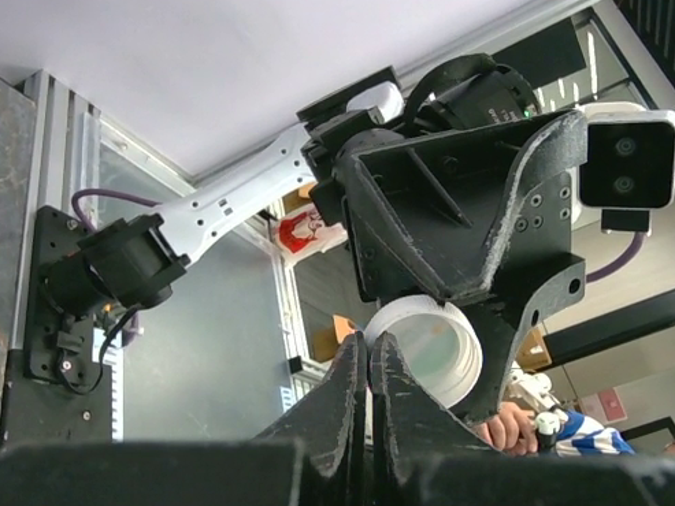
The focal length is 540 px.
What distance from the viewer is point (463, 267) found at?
14.7 cm

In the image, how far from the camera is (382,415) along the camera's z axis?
8.6cm

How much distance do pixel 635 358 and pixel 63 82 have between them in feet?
13.771

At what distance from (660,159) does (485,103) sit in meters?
0.099

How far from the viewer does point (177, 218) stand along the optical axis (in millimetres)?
532

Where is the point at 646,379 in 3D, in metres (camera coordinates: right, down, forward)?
(2.424, 0.993, 3.994)

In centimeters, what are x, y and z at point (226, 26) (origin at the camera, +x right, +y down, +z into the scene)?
(-14.1, -28.9, 70.1)

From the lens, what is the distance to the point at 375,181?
201 mm

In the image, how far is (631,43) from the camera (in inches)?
162.93

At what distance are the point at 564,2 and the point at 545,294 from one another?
0.669m

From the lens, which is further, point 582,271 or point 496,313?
point 582,271

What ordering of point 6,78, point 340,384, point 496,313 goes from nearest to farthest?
point 340,384 < point 496,313 < point 6,78

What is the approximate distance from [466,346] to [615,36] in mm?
4934

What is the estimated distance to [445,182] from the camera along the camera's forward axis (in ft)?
0.656

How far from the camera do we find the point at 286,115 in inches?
33.70

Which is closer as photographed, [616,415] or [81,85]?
[81,85]

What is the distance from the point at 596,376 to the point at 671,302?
2.604ft

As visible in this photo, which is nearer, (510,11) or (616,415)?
(510,11)

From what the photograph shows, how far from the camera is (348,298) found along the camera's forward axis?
3.564 metres

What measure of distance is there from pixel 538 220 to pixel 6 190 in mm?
565

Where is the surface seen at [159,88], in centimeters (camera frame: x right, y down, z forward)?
(-24.4, -22.7, 76.2)

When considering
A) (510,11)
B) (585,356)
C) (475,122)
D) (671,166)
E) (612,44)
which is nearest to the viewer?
(671,166)

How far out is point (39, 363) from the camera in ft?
1.718
